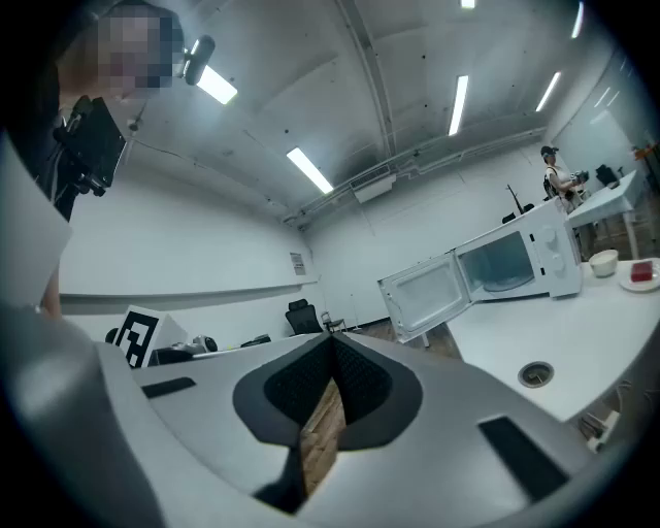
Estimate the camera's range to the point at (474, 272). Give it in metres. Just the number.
0.55
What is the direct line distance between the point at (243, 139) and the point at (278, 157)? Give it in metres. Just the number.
0.63
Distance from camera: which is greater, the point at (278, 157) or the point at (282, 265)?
point at (282, 265)
